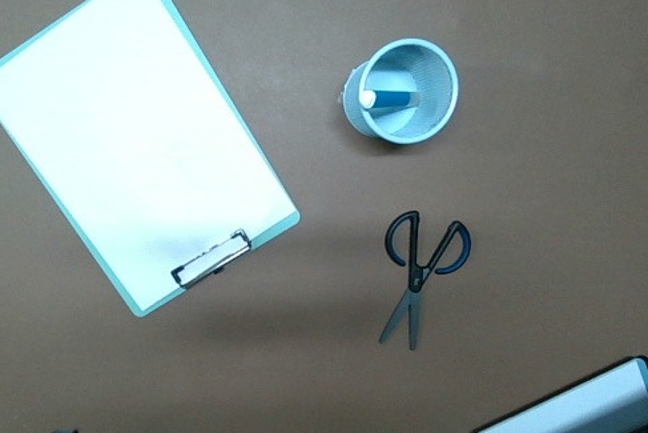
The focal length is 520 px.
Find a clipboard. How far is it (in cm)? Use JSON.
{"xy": [112, 103], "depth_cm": 54.4}
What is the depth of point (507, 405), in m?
0.632
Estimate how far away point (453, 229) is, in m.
0.582
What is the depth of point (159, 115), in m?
0.548
